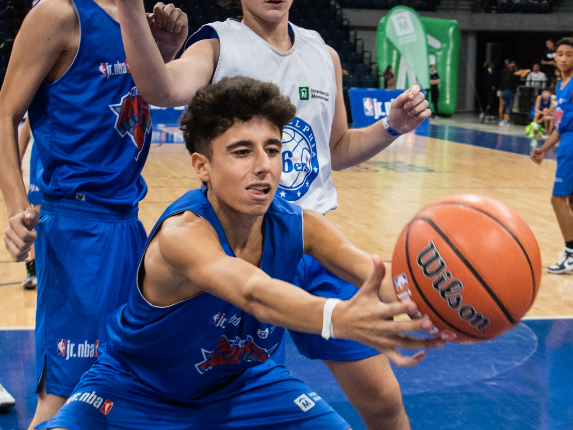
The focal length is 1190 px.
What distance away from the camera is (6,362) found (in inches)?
244

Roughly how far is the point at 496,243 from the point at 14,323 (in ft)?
17.3

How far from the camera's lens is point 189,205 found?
2.77m

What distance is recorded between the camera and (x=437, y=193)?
44.9ft

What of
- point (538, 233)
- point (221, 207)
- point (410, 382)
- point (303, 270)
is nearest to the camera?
point (221, 207)

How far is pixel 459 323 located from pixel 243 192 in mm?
714

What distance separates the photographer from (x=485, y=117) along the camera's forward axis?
3172 cm

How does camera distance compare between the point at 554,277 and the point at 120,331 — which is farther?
the point at 554,277

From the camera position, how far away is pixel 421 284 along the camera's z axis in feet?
7.38

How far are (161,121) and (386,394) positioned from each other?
20.3 m

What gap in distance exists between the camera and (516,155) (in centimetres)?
1996

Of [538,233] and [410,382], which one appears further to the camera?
[538,233]

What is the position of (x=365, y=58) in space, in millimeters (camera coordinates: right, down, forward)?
(2075, -4049, 31314)

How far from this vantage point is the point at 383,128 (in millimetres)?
3461

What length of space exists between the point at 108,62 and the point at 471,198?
1.44 m

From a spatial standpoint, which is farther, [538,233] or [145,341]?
[538,233]

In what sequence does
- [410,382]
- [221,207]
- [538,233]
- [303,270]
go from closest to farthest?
[221,207] < [303,270] < [410,382] < [538,233]

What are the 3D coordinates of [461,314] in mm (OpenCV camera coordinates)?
(329, 187, 2217)

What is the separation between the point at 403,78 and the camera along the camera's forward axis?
26.0m

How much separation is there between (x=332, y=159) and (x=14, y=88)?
96 centimetres

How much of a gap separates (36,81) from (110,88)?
0.21 m

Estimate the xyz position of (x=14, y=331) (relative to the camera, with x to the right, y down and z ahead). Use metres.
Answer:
(-1.55, 0.67, 6.92)

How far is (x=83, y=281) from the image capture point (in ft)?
11.3
